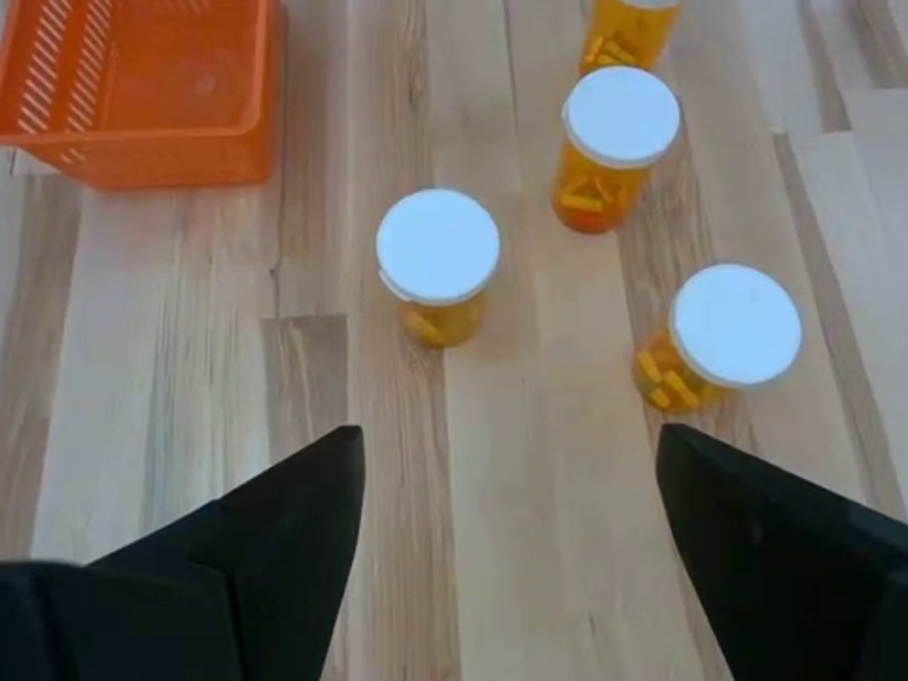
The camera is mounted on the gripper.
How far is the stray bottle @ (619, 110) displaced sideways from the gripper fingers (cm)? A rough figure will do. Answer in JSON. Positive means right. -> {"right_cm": 5}
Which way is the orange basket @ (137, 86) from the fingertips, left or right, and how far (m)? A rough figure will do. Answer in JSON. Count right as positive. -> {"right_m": -0.18}
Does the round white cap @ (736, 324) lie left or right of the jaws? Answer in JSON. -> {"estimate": "right"}
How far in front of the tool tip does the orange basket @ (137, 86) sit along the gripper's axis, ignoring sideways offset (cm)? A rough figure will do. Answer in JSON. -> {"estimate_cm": 25}
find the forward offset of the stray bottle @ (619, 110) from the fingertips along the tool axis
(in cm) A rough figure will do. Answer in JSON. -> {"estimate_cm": 16}
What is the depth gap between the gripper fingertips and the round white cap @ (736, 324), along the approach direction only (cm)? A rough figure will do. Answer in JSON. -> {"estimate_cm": 11}
